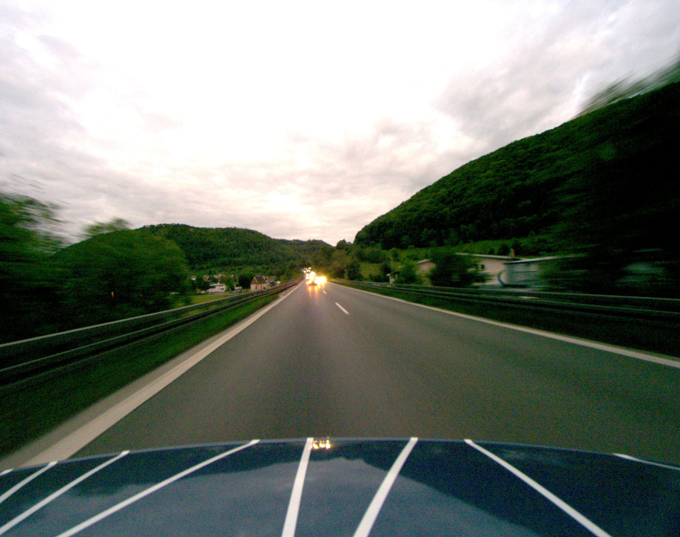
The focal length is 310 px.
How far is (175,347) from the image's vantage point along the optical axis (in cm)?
709

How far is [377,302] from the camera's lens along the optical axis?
20888 millimetres

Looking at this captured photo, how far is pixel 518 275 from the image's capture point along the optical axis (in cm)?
4108

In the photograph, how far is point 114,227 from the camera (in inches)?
756

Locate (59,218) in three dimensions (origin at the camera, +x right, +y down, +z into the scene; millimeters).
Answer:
(-18194, -3261, 18465)

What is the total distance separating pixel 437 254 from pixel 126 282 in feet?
70.0

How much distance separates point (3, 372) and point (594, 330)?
35.7 feet

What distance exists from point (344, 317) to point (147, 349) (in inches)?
332

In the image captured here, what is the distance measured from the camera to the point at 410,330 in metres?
10.0

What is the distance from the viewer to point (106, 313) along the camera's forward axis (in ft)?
51.6

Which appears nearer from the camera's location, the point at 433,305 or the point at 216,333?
the point at 216,333

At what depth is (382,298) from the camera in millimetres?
23939

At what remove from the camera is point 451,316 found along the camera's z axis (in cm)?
1308

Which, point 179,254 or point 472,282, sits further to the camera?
point 472,282

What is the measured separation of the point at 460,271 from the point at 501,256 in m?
52.8

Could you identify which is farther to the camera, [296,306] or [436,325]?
[296,306]

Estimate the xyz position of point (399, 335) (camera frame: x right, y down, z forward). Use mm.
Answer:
(1676, 1956, 8958)

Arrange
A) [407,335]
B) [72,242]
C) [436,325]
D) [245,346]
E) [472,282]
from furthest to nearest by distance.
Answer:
[472,282], [72,242], [436,325], [407,335], [245,346]

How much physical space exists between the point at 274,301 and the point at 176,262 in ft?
25.0

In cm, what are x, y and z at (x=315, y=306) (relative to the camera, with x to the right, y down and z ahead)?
(-164, 242, 1919)

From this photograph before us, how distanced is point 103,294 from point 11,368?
70.1 ft

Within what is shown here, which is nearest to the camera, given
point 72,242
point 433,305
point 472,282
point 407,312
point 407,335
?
point 407,335

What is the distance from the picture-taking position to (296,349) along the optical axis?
24.0ft
